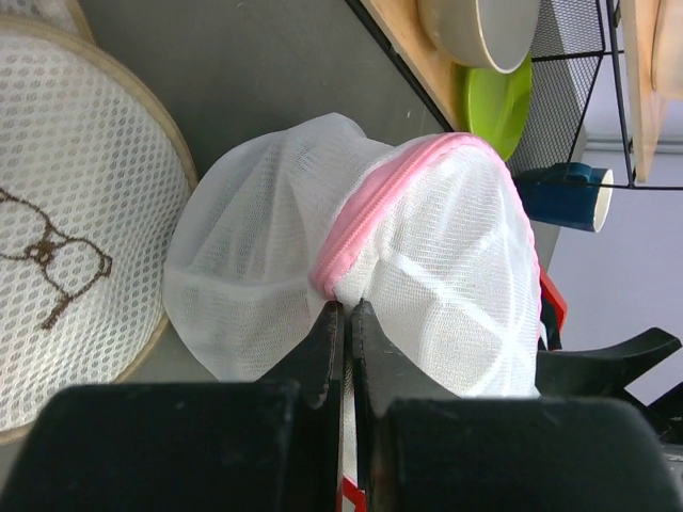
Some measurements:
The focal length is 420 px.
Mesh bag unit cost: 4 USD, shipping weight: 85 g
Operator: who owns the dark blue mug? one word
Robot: Unknown
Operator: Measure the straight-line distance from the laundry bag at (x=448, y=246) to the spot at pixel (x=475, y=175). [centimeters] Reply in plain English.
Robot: About 3 centimetres.
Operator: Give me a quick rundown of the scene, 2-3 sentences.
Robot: A black two-jaw gripper is at a white mesh bag with pink trim, on a grey surface. Another white mesh item with beige edging and a brown stitched design is on the left. At the upper right, a black wire rack with wooden shelves has dishes and a dark blue mug by it.
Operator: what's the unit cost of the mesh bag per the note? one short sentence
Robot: The unit cost is 4 USD.
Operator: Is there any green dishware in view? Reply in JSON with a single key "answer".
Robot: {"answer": "yes"}
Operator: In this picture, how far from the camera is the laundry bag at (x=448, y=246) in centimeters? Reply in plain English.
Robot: I'd say 14 centimetres.
